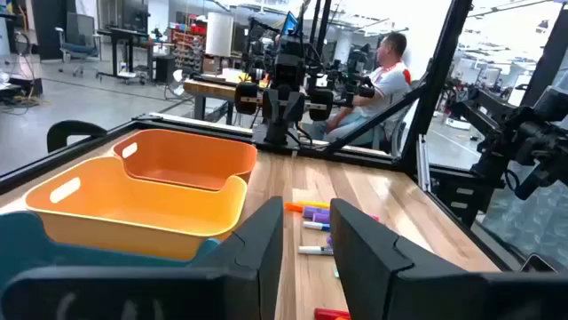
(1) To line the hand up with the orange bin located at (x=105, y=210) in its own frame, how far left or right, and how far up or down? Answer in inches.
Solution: left by 10.4 in; down by 5.7 in
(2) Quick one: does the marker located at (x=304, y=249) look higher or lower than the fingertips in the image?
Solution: lower
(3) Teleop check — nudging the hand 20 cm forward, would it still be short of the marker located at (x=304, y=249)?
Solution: yes
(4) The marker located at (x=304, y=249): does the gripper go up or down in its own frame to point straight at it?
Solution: down
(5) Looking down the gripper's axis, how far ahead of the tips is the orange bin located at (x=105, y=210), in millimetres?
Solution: 254 mm
